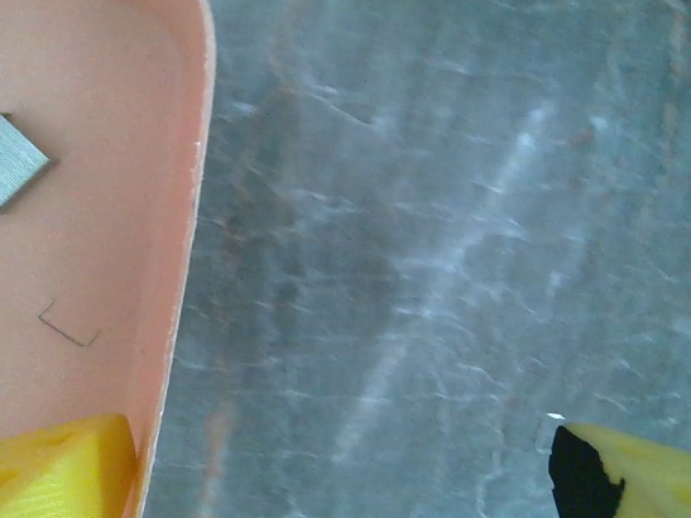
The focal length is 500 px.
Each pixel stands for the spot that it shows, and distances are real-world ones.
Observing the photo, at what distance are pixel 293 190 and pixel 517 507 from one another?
0.125 metres

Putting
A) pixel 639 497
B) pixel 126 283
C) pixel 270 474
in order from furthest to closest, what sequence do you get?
pixel 270 474 → pixel 126 283 → pixel 639 497

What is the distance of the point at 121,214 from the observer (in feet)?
0.358

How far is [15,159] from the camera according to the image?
0.099m

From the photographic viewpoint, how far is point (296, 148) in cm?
11.5

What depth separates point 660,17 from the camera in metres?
0.127

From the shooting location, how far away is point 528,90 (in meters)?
0.124

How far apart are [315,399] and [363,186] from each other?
58mm

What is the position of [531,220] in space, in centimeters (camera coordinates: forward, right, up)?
(13.3, 4.9, 1.0)

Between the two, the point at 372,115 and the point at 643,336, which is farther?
the point at 643,336

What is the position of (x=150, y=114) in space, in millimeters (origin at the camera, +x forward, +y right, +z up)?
(107, -42, 31)

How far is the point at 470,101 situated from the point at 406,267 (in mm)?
44

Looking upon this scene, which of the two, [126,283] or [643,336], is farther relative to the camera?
[643,336]

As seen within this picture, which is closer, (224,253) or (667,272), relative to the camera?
(224,253)

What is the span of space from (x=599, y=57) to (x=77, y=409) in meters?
0.156

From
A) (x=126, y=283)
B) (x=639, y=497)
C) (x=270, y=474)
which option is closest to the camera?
(x=639, y=497)

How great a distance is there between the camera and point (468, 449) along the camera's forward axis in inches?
5.86

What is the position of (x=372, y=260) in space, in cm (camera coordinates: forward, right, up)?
(12.7, 0.7, 0.0)

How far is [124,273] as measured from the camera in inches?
4.44

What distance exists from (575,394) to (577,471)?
76 mm

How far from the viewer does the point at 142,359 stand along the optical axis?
0.389 ft

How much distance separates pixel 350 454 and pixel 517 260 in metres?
0.071

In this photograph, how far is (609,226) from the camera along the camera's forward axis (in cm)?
13.9
